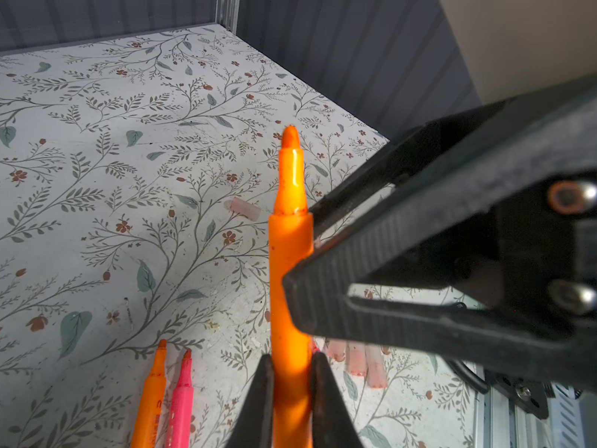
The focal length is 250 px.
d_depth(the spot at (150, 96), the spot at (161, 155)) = 2.1 inches
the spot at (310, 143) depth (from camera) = 17.5 inches
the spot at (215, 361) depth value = 8.5 inches
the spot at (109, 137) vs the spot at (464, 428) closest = the spot at (464, 428)
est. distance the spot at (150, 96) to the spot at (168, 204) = 7.7 inches
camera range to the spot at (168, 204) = 11.2 inches
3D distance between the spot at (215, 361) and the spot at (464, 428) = 10.0 inches
